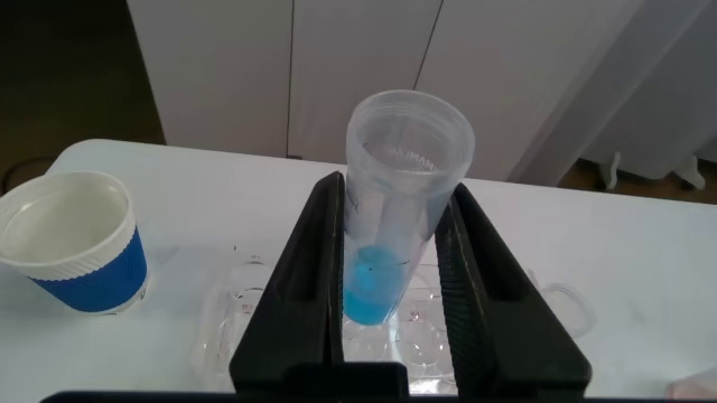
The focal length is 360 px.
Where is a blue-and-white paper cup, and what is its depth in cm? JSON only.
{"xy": [71, 244], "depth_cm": 21.8}
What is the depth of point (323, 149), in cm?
134.0
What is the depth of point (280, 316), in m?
0.07
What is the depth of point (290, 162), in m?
0.41
